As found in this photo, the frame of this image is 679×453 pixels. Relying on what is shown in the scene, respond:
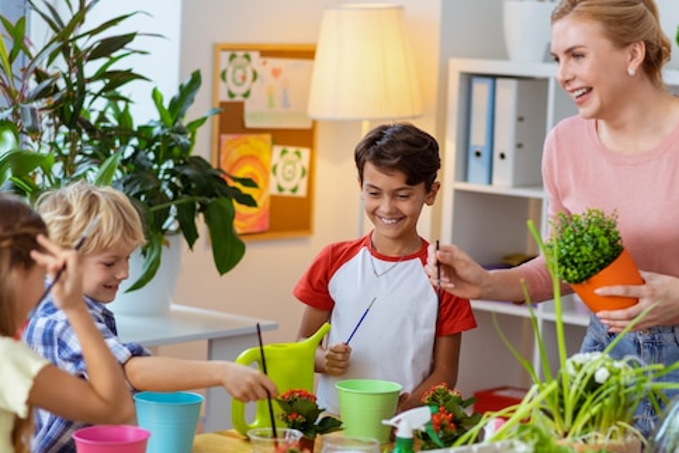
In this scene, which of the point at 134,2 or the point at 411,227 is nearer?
the point at 411,227

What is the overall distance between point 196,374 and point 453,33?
245cm

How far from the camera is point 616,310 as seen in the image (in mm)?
2223

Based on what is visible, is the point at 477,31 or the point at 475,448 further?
the point at 477,31

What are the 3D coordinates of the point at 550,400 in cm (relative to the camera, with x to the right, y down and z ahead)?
(29, 24, 191)

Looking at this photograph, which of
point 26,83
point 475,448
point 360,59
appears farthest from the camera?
point 360,59

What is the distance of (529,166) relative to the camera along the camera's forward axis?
4391 mm

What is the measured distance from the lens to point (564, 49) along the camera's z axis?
2.47 metres

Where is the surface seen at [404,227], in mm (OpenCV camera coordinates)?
(132, 1, 2886)

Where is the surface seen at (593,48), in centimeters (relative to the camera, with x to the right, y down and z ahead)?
(44, -31, 245)

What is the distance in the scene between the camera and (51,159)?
3.41 meters

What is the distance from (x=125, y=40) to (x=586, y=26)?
61.6 inches

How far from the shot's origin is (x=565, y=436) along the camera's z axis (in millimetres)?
1912

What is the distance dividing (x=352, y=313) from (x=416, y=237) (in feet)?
0.73

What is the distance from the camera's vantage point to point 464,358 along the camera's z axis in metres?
4.54

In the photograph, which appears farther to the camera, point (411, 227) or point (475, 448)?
point (411, 227)

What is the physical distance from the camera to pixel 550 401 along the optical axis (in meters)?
1.91

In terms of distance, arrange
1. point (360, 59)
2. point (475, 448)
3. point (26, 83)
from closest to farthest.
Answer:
point (475, 448)
point (26, 83)
point (360, 59)

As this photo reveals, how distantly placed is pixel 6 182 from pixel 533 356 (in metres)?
1.95

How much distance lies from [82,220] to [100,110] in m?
1.70

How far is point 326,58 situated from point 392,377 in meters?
1.77

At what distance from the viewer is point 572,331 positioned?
4.45m

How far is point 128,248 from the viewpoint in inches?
94.8
